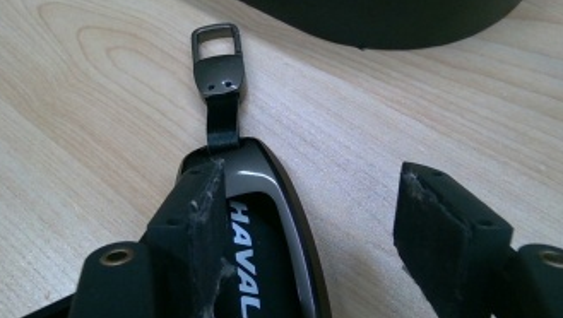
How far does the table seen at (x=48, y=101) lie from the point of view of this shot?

15.8 cm

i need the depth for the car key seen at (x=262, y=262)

11.1 cm

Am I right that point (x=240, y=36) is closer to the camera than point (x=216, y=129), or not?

no

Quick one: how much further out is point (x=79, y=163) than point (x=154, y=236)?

7.5 cm

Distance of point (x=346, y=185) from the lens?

13.4 cm

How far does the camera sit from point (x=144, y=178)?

13.9 cm

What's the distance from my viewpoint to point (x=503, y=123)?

14.3 cm

